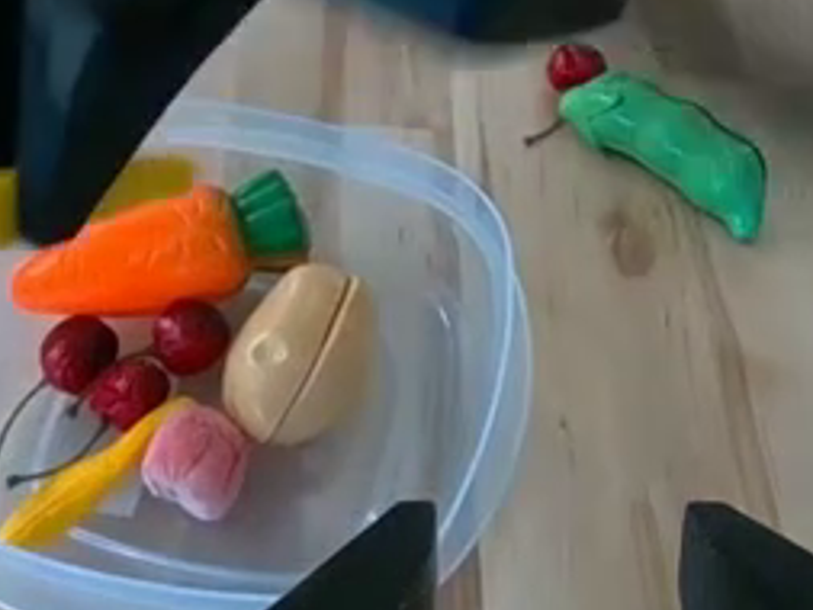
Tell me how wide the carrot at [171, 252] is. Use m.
about 0.031 m

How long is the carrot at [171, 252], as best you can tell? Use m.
about 0.090 m

